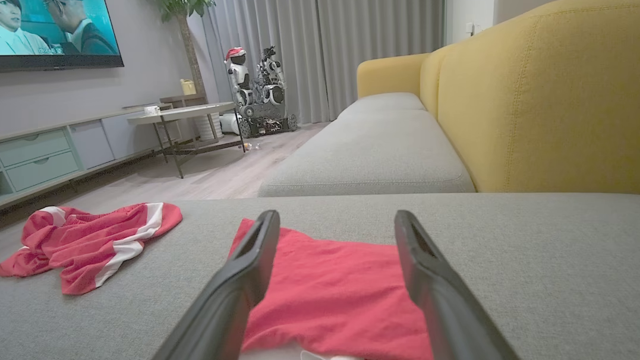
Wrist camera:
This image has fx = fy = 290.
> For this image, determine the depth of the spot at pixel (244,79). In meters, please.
3.79 metres
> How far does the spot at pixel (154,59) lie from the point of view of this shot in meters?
3.14 metres
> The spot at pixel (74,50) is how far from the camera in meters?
2.31 metres
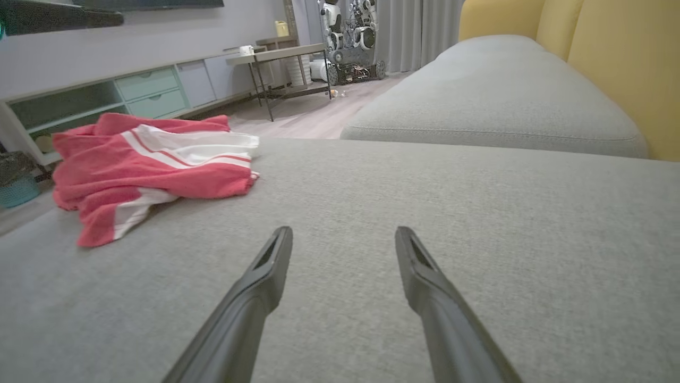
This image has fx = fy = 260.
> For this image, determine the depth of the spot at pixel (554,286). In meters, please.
0.13 metres
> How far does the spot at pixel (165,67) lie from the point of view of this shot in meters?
1.85 metres
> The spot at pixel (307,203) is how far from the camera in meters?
0.23 metres
